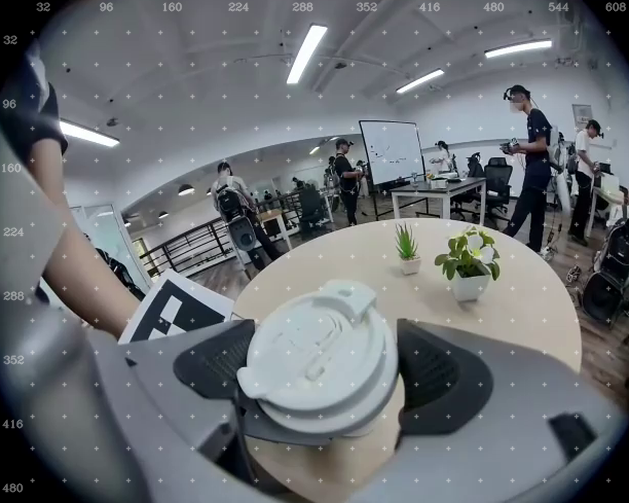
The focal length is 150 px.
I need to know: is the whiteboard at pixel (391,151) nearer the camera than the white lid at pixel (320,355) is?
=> no
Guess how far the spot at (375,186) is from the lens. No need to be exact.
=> 1.9 metres
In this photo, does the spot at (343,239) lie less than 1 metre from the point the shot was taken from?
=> yes
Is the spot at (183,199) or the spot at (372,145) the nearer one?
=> the spot at (372,145)
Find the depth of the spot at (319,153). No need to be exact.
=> 3.7 metres
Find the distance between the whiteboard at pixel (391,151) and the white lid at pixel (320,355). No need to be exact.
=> 2.5 metres
